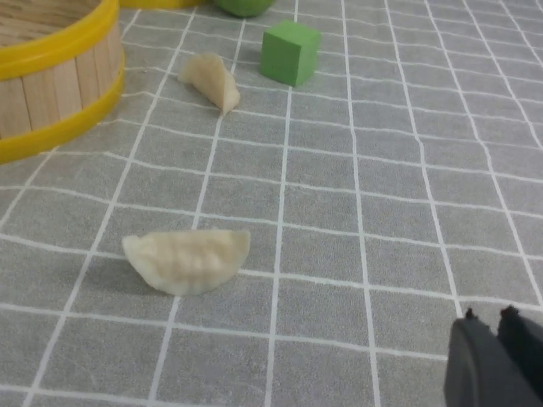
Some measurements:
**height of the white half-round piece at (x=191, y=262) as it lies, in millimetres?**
23 mm

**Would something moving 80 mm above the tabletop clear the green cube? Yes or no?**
yes

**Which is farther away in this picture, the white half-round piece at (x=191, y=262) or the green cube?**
the green cube

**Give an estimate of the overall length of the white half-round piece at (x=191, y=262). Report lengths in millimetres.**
53 mm

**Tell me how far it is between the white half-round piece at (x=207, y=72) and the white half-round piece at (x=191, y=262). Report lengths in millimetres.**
187 mm

